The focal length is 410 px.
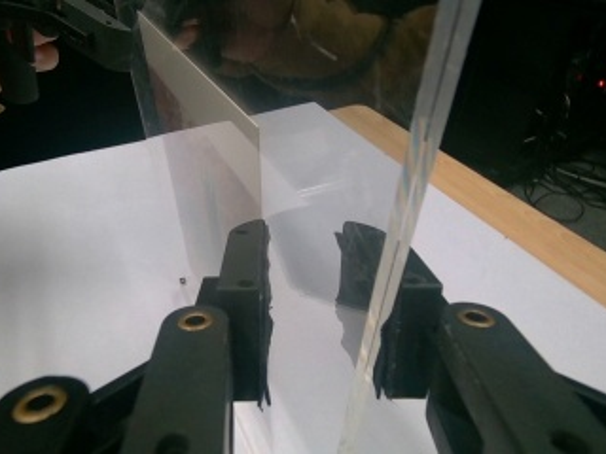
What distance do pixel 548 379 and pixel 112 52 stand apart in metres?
0.23

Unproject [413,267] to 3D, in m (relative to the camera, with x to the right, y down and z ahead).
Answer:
(0.021, 0.008, 0.081)

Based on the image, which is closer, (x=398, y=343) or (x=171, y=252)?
(x=398, y=343)

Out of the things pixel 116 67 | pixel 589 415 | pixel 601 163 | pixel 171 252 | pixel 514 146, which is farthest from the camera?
pixel 601 163

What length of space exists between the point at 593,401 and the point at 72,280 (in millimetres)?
411

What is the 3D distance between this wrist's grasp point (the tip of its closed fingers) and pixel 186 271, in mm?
308

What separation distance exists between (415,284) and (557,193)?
1934mm

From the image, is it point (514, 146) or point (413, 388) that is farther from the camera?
point (514, 146)

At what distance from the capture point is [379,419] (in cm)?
29.7

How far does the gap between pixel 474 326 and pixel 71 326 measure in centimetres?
36.0

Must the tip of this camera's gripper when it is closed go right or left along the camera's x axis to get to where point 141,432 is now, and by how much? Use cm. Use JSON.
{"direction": "left", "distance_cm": 2.0}

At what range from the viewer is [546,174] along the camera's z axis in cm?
181.5

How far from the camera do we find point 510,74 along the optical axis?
162.4 cm

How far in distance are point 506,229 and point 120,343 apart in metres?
0.43

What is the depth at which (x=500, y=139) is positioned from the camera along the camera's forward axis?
5.582ft

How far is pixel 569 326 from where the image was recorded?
371 mm

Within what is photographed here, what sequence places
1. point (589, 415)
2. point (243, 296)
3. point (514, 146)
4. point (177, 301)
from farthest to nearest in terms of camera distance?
1. point (514, 146)
2. point (177, 301)
3. point (243, 296)
4. point (589, 415)

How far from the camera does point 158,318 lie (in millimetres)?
352

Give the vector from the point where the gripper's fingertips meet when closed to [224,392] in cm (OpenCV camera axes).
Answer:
(-1.1, 1.5, -5.9)

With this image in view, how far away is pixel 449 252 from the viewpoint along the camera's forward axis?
433mm

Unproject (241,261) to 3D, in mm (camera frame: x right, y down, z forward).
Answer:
(-13, 7, 84)

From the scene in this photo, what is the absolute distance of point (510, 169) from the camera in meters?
1.70

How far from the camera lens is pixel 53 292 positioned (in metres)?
0.37

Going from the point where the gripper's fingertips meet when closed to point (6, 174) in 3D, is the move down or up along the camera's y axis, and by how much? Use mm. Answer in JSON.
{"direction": "up", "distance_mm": 74}

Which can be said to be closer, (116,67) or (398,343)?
(398,343)

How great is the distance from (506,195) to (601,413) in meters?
0.54

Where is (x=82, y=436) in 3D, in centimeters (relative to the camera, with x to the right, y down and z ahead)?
(-2.9, 2.7, 5.2)
